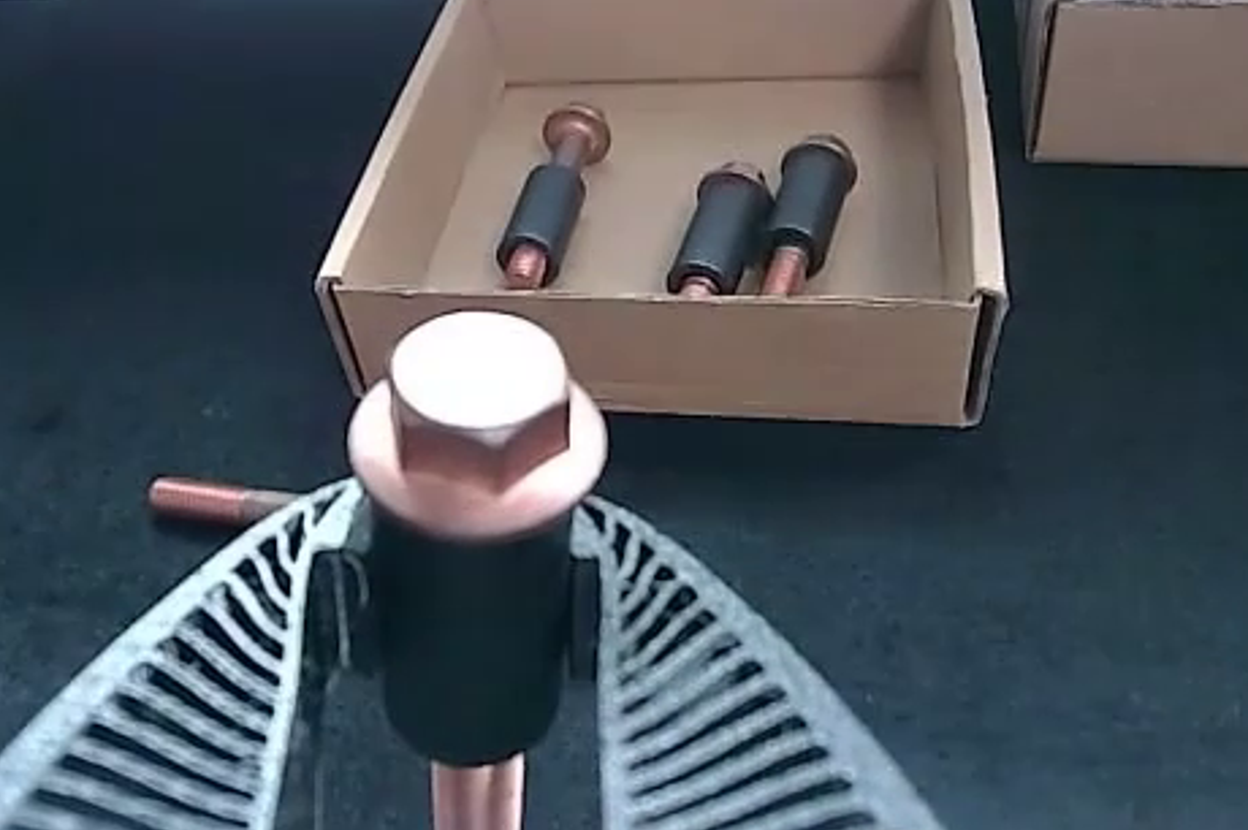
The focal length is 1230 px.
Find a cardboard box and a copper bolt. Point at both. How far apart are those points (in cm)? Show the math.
Cardboard box: pixel (712, 63), depth ≈ 39.9 cm
Copper bolt: pixel (478, 798), depth ≈ 13.6 cm
Gap in the image plane ≈ 15.4 cm
Depth gap = 39.9 - 13.6 = 26.3 cm
Distance = sqrt(gap in the image plane^2 + depth gap^2) = sqrt(15.4^2 + 26.3^2) = 30.5 cm
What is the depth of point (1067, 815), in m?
0.219
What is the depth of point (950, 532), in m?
0.267
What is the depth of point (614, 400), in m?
0.294
